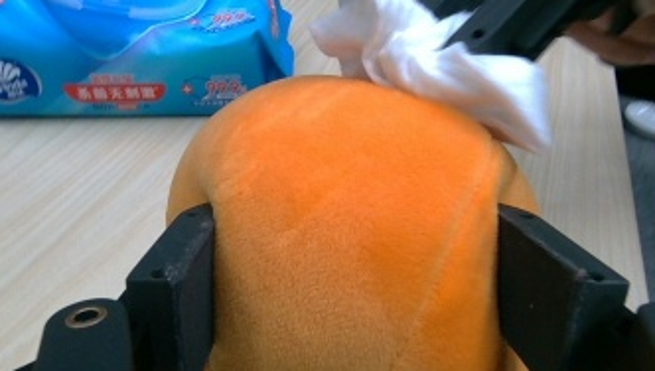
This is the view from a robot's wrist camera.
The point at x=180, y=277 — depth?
6.3 cm
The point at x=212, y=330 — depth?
7.9 cm
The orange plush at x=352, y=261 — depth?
7.5 cm
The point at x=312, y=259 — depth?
7.5 cm
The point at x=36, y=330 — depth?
18.1 cm
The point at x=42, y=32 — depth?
24.5 cm
